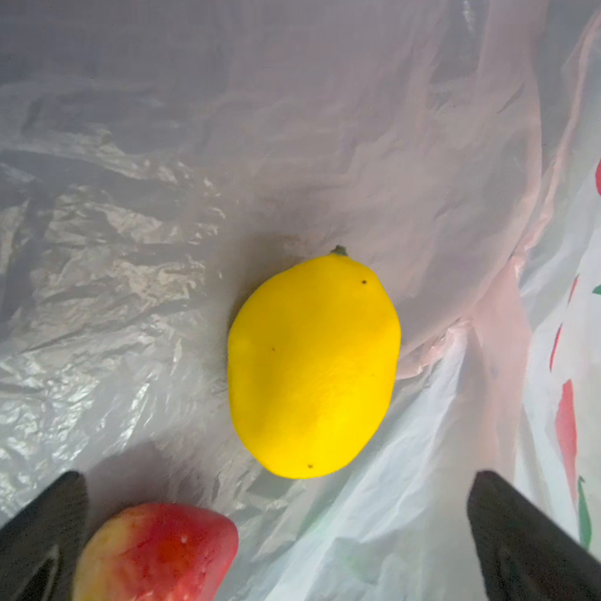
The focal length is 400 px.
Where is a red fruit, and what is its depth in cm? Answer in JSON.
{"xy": [152, 568], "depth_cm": 13.3}
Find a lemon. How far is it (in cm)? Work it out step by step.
Pixel: (314, 364)
Edges: (272, 276), (355, 458)
Span in the image = √((355 - 272)² + (458 - 276)²) = 200 px
Actual span ≈ 7.2 cm
Depth = focal length · actual span / span in the image = 400 · 7.2 / 200 = 14.4 cm
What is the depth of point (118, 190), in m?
0.11
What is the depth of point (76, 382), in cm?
12.7
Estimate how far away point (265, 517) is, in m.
0.21
